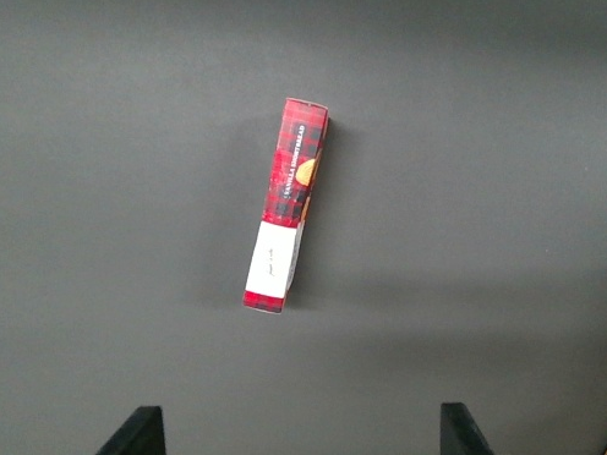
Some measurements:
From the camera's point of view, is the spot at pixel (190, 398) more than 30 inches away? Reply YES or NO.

NO.

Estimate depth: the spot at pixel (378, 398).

22.6 inches.

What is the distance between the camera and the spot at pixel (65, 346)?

23.0 inches.

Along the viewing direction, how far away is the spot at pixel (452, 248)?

21.5 inches.

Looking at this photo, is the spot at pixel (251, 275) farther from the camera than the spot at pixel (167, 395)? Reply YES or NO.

NO.

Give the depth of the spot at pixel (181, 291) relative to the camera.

22.4 inches.

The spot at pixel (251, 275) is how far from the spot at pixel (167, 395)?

8.9 inches.

